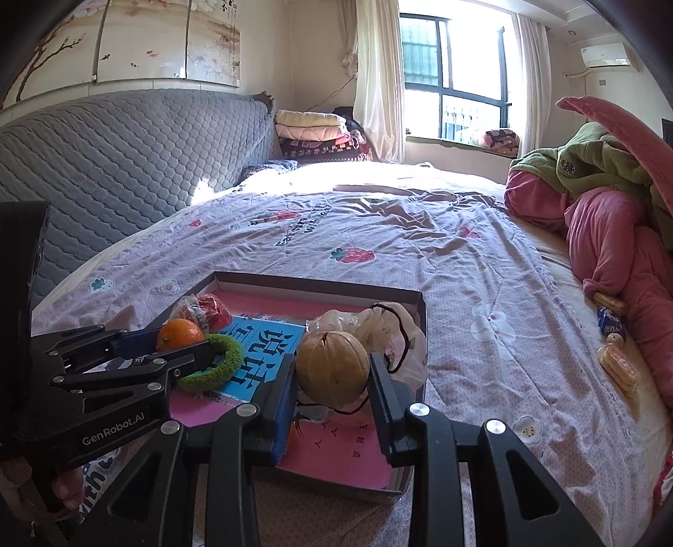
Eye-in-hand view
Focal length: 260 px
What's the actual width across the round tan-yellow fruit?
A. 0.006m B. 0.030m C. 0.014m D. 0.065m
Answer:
B
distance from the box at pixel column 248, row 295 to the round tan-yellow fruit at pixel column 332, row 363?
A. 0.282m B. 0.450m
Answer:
A
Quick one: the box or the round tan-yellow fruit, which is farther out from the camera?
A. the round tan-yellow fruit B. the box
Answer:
B
